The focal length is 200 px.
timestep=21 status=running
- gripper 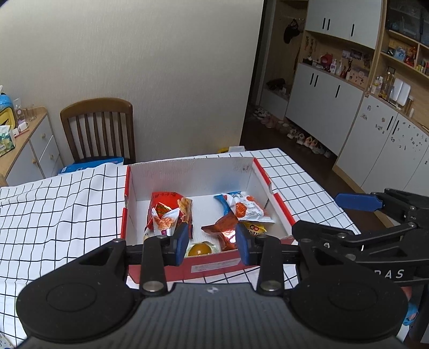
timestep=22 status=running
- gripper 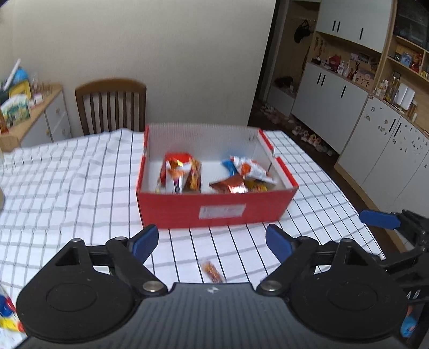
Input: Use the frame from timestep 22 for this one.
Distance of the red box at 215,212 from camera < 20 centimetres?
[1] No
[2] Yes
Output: 1
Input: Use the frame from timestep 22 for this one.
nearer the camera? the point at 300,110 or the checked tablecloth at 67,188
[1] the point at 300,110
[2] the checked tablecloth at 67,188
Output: 2
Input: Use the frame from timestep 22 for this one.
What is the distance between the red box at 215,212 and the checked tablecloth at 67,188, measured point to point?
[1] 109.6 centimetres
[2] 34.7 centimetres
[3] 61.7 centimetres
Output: 2
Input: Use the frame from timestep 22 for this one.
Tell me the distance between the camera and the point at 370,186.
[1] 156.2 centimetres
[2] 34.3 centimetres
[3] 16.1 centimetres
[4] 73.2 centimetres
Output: 1
